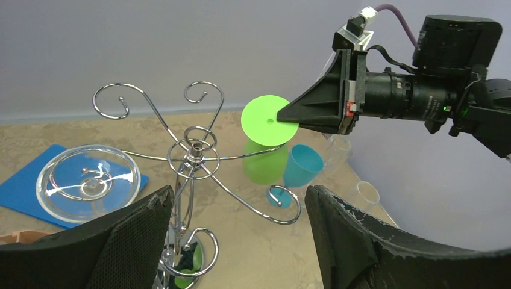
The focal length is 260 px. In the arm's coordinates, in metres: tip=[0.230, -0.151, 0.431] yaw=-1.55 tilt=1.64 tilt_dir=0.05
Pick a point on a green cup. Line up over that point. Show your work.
Green cup: at (265, 165)
Where the gripper would land: below the image
Gap right in the image: about 0.072 m
Gap up in the image: about 0.170 m
Image right, in the arm's axes = (cos(yaw), sin(yaw)) = (cos(-1.55), sin(-1.55)) = (0.021, -1.000)
Image up, in the arm's axes = (-sin(yaw), cos(yaw)) = (1.000, 0.021)
Move = gap right * image right + gap up * image up = 0.072 * (0.021, -1.000) + 0.170 * (1.000, 0.021) = (0.172, -0.068) m
Target = tip + move = (0.230, -0.151) + (0.172, -0.068) = (0.402, -0.219) m
Distance to move = sqrt(0.172^2 + (-0.068)^2) = 0.185 m
Lined up before the move (within 0.02 m)? 0.185 >= 0.02, so no
